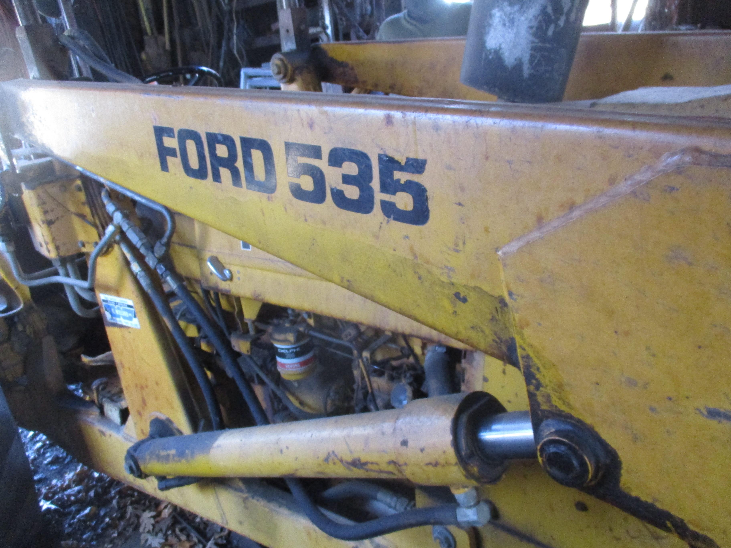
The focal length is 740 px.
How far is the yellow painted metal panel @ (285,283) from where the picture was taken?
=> 162.7 centimeters
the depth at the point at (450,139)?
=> 95.7 centimeters
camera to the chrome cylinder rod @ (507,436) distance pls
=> 111.3 centimeters
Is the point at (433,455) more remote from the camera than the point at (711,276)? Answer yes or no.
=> yes
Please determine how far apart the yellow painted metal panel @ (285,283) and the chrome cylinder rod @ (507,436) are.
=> 68.1 centimeters
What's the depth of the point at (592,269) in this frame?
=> 88.5 centimeters
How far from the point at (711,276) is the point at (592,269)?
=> 12.8 centimeters
